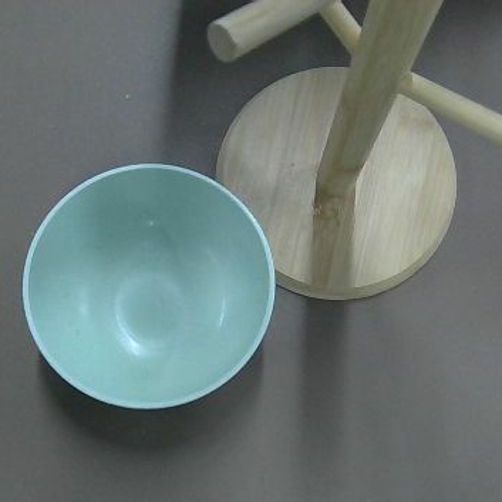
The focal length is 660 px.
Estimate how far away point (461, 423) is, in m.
0.392
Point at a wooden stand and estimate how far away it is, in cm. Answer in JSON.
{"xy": [344, 187], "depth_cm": 38.5}
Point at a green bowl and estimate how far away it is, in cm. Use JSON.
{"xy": [148, 285], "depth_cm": 39.6}
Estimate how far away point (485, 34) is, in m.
0.431
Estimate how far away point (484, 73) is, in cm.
42.6
